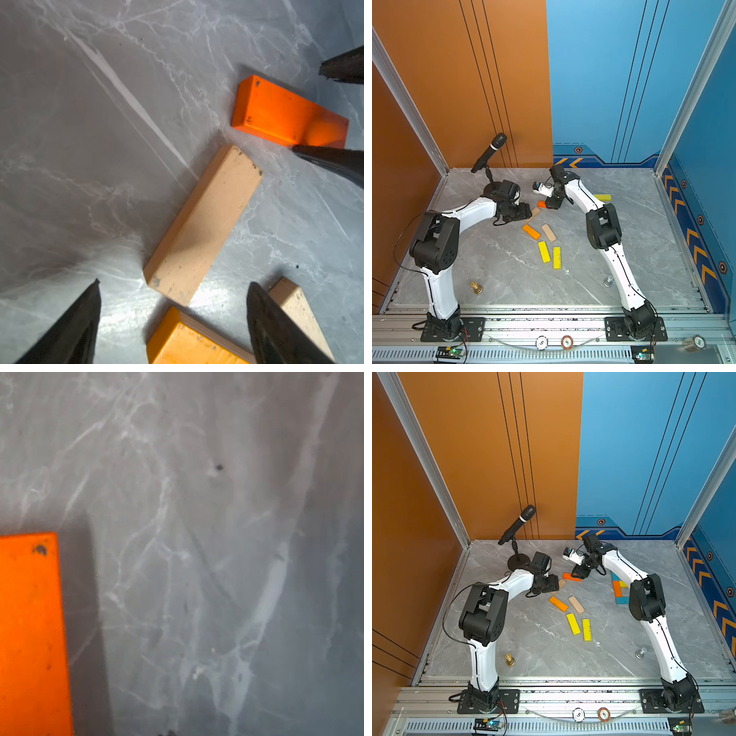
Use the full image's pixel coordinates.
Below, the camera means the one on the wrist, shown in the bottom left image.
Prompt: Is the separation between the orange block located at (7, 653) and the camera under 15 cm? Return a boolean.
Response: true

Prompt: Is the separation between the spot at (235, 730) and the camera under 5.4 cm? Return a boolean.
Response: false

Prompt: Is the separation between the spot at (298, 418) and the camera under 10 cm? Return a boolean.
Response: false

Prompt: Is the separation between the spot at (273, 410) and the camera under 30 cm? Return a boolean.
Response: true

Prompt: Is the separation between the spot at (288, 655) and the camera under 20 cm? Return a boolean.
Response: true

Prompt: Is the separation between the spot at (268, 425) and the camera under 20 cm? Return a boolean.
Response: true

